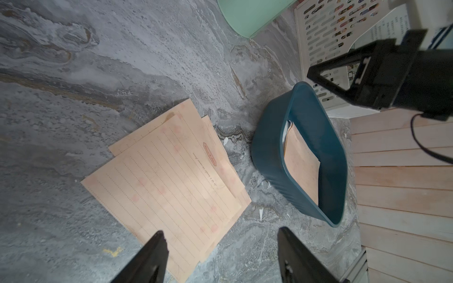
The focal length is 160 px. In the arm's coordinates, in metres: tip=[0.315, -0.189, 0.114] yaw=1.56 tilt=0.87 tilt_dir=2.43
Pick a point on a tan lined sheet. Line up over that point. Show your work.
Tan lined sheet: at (159, 187)
Going straight down, the gripper lands at: (167, 206)
Error right in the picture ≈ -0.009 m
Error up in the picture ≈ 0.020 m
Picture right, in the arm's axes = (cos(yaw), sin(yaw)) = (cos(1.56), sin(1.56)) = (0.011, 1.000)
Picture up, in the arm's axes = (-sin(yaw), cos(yaw)) = (-1.000, 0.011)
Move = error right * picture right + error up * picture up = -0.009 * (0.011, 1.000) + 0.020 * (-1.000, 0.011) = (-0.020, -0.009) m
New position = tip + move = (0.315, -0.189) + (-0.020, -0.009) = (0.295, -0.198) m
Distance to move = sqrt((-0.020)^2 + (-0.009)^2) = 0.022 m
Lined up before moving (within 0.02 m)? 0.022 >= 0.02, so no
